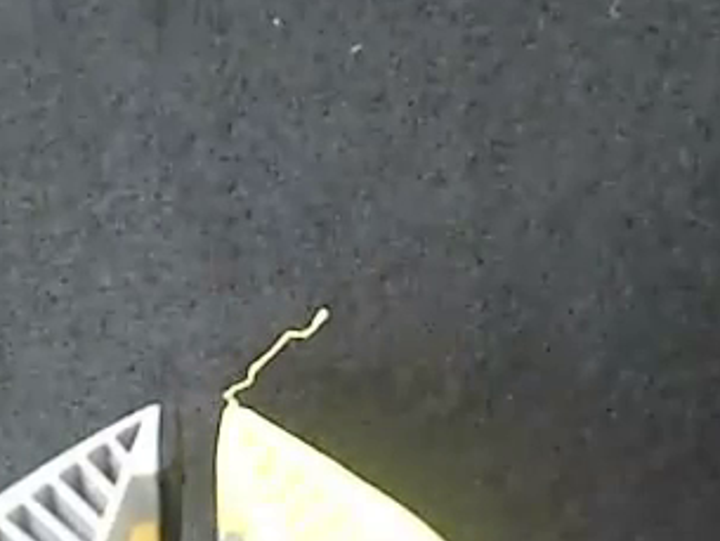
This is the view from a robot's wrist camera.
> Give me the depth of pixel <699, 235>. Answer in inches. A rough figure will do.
5 in
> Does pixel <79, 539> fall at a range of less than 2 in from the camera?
no
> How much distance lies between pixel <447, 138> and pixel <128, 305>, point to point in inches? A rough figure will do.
2 in
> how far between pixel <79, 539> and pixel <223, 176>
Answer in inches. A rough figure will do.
2 in
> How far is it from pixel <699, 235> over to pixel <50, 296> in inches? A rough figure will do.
3 in
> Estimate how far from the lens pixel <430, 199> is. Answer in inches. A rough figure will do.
5 in
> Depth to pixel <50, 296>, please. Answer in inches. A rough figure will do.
5 in
